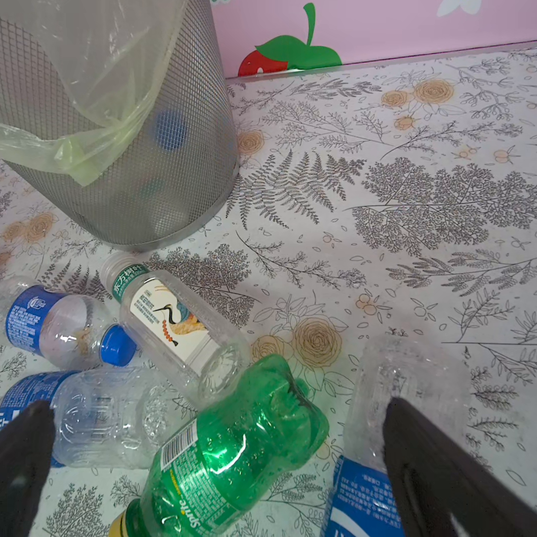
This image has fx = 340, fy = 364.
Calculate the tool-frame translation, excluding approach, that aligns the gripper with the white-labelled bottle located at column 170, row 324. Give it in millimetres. 34 mm to the left / 87 mm down.
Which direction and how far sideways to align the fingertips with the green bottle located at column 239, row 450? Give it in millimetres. 14 mm to the right.
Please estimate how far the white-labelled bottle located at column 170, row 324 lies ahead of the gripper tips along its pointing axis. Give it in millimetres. About 133 mm.
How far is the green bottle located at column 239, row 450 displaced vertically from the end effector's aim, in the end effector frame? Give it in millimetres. 114 mm down.
